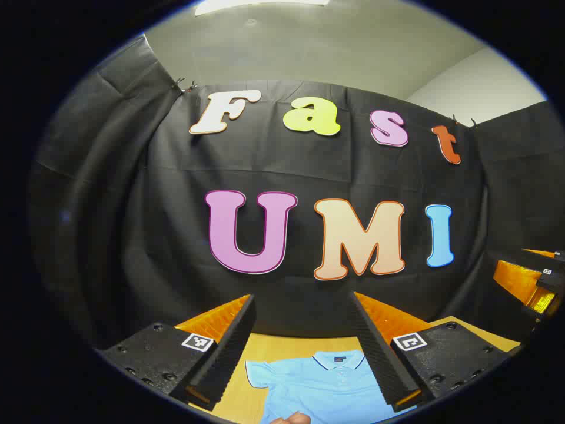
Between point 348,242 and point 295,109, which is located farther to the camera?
point 295,109

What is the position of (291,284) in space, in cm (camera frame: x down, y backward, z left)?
(26.7, -57.3, -2.5)

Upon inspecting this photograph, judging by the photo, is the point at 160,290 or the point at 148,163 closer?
the point at 160,290

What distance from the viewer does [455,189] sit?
546 mm

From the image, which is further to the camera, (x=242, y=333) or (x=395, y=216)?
(x=395, y=216)

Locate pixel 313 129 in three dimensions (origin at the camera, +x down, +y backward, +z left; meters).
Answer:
(-0.364, -0.657, -0.113)

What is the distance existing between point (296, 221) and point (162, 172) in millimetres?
587

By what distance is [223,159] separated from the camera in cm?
64.0

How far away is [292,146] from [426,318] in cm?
99.0

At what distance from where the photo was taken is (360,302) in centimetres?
11.8

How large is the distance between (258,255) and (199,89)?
99.2 cm

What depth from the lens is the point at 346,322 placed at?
541mm

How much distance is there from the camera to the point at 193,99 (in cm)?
71.7

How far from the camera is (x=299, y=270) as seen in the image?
57.4 cm

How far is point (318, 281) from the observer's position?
56.6 cm

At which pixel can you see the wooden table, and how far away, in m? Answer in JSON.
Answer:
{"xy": [275, 347], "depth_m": 0.498}

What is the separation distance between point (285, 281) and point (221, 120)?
75.0 centimetres
